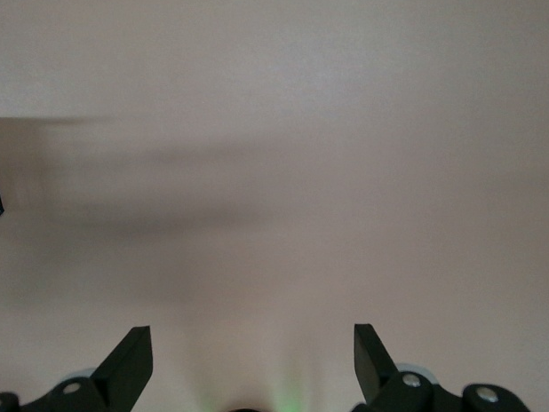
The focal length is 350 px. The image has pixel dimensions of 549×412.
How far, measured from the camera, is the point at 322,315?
655 mm

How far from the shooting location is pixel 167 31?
1.670ft

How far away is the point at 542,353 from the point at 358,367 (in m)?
0.802

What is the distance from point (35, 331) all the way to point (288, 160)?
565mm

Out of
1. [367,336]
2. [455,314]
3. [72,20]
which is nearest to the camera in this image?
[367,336]

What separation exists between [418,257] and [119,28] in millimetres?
625

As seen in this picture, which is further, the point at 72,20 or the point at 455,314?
the point at 455,314

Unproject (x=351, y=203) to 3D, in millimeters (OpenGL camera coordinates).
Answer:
(133, 4, -596)

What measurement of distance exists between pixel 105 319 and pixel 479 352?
29.17 inches

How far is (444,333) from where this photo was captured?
679 millimetres

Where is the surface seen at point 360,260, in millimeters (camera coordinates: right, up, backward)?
(156, -100, -627)

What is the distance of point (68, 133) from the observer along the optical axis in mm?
543

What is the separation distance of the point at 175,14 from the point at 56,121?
24.9 cm

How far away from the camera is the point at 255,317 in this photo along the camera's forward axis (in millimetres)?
650

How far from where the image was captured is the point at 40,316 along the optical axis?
62.9 cm

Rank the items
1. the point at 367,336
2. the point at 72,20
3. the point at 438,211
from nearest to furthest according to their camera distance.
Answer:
1. the point at 367,336
2. the point at 72,20
3. the point at 438,211

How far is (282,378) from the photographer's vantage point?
2.271ft

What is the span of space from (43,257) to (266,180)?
41.2cm

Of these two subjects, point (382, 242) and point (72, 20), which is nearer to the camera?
point (72, 20)

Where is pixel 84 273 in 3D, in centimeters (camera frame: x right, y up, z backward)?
(-33.8, -12.0, -60.9)

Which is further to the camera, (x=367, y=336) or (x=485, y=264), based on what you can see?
(x=485, y=264)

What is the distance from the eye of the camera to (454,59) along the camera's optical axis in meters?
0.536

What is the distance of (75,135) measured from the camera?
544 mm
